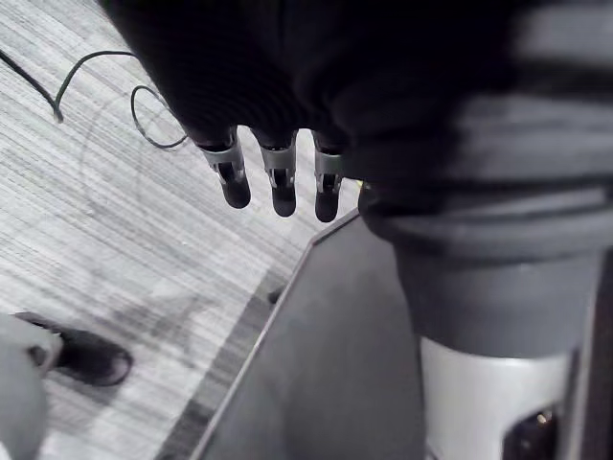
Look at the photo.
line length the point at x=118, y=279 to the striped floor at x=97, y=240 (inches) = 3.1
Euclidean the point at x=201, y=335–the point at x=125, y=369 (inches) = 5.0
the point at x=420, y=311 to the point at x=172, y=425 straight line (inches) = 23.7
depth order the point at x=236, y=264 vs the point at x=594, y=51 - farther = point at x=236, y=264
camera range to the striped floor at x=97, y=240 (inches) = 20.1
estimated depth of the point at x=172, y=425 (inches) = 20.3
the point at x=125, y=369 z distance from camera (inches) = 19.6
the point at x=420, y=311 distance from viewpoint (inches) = 3.3
